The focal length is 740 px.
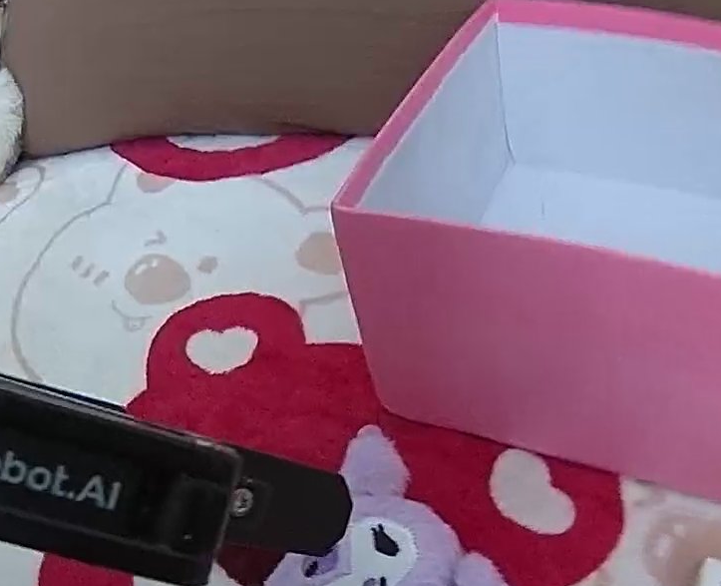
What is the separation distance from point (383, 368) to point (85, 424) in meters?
0.205

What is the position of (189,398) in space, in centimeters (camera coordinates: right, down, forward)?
(-8.1, 4.9, 34.5)

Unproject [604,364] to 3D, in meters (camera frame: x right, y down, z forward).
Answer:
(0.082, 0.022, 0.241)

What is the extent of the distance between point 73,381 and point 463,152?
0.231 metres

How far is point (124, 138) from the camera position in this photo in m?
0.550

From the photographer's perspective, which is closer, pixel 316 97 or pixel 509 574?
pixel 509 574

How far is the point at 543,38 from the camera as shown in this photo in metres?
0.377

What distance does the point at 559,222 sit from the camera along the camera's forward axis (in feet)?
1.300

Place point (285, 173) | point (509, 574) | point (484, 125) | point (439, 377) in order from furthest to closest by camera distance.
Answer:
point (285, 173) → point (484, 125) → point (439, 377) → point (509, 574)

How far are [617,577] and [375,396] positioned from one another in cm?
13.2

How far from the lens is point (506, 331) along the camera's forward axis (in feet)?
0.825

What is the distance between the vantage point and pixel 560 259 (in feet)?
0.720

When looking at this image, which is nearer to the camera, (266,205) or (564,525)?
(564,525)

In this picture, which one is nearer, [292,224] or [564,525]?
[564,525]

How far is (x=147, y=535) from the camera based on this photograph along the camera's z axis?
4.06 inches

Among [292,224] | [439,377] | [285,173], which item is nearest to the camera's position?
[439,377]

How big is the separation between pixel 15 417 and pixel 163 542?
0.098 feet

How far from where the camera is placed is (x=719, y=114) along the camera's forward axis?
0.358 meters

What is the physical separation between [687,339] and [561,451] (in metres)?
0.087

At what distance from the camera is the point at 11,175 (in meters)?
0.566

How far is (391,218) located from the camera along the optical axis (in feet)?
0.785

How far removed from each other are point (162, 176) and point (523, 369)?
1.076 ft

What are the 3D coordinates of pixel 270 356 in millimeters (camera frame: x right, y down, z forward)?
(-43, 31, 358)
